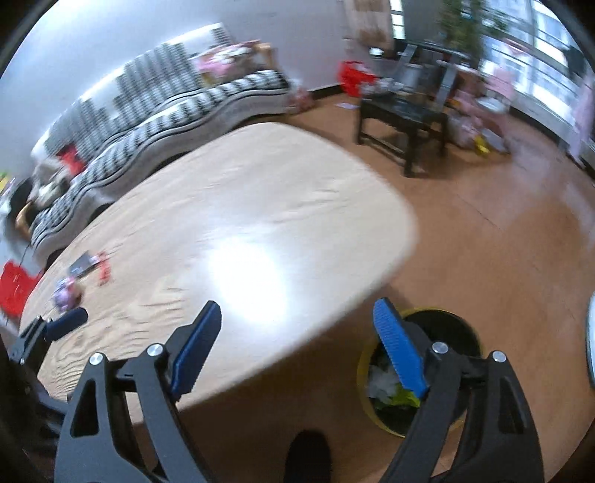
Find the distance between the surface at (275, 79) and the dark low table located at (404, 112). 61.1 centimetres.
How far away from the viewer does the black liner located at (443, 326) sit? 36.0 centimetres.
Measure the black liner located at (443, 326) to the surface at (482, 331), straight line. 32.7 centimetres.
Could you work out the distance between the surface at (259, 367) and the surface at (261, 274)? 10.0 centimetres.
